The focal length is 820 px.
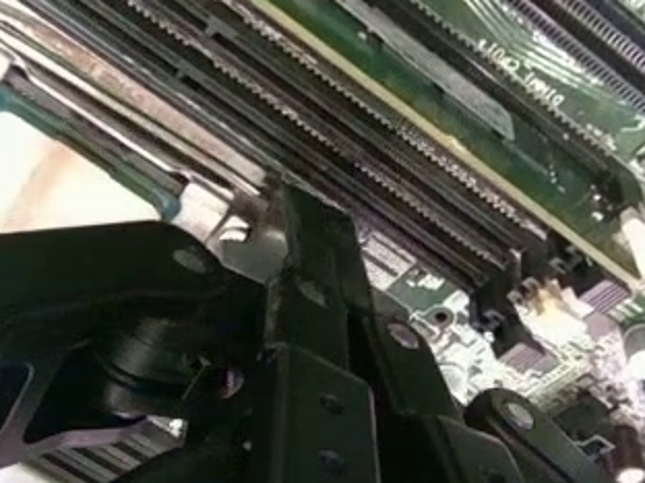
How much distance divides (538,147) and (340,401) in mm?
64

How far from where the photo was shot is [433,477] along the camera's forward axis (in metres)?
0.094

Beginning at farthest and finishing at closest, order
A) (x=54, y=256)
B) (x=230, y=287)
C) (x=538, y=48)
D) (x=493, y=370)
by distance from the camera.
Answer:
(x=493, y=370), (x=538, y=48), (x=230, y=287), (x=54, y=256)

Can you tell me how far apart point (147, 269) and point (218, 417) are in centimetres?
2.2

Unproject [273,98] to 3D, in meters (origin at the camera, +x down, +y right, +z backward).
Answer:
(-0.026, -0.009, -0.152)

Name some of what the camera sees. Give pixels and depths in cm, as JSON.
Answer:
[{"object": "cpu", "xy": [36, 170], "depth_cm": 16.0}]

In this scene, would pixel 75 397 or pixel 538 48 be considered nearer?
pixel 75 397

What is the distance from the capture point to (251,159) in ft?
0.526

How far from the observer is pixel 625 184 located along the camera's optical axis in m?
0.145

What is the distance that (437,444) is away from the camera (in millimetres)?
96

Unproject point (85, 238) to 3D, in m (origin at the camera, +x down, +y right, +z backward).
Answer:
(0.000, -0.031, -0.105)

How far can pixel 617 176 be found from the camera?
146 mm

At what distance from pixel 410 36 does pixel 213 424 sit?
0.070 meters

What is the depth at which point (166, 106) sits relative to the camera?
0.156 meters

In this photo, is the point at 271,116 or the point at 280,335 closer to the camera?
the point at 280,335

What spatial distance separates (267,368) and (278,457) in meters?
0.019

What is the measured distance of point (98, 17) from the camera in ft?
0.477

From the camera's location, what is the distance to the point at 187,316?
10.8cm
